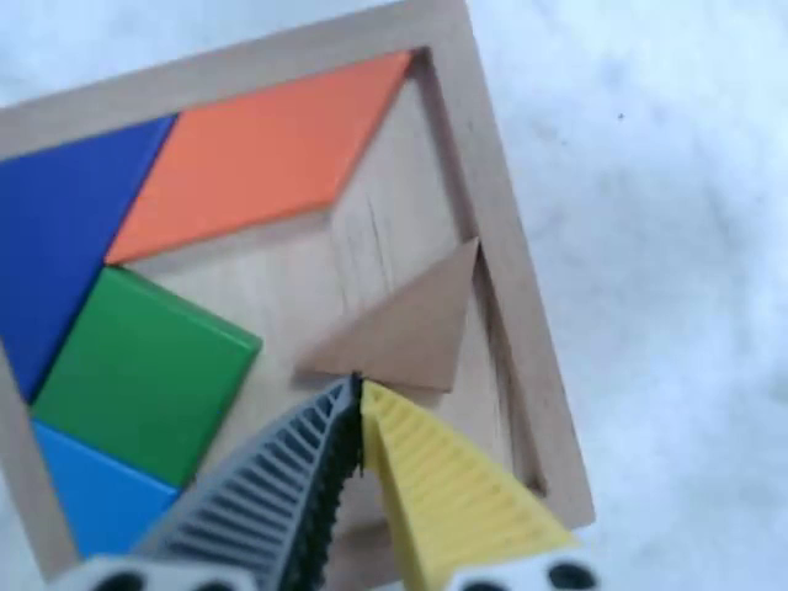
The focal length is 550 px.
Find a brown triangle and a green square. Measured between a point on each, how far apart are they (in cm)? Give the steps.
Brown triangle: pixel (403, 344), depth ≈ 12.9 cm
Green square: pixel (145, 376), depth ≈ 12.1 cm
Difference in the image plane ≈ 5.6 cm
Depth difference = 12.9 - 12.1 = 0.8 cm
Straight-line distance = √(difference in the image plane² + depth difference²) = √(5.6² + 0.8²) = 5.7 cm
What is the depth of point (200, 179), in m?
0.118
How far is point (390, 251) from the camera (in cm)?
12.9
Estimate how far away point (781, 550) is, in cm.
14.2
